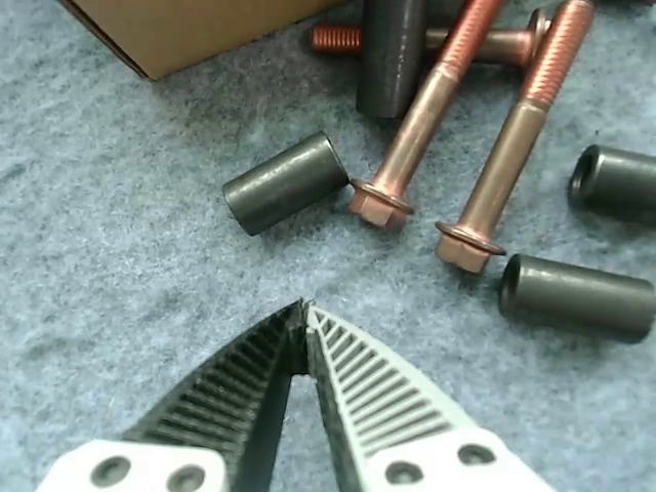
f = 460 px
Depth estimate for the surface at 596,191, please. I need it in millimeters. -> It's about 124 mm away.
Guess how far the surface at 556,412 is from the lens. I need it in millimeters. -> Its depth is about 129 mm.
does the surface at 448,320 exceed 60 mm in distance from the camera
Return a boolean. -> true
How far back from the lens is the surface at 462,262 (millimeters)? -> Somewhere near 124 mm.
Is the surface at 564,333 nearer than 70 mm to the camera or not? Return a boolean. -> false
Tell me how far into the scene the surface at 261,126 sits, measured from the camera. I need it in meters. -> 0.15 m.
